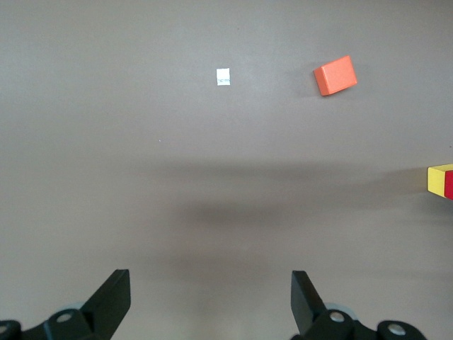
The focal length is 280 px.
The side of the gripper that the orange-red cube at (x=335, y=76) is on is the right.
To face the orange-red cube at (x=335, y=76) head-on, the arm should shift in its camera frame up.
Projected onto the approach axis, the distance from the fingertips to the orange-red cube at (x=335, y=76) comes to 31.7 centimetres.
